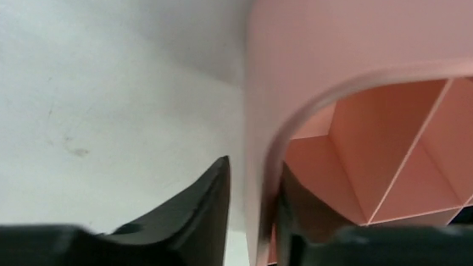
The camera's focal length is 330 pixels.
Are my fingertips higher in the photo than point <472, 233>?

Yes.

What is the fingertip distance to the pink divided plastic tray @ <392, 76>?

Roughly 83 millimeters.

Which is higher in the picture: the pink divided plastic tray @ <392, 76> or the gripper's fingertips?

The pink divided plastic tray @ <392, 76>.

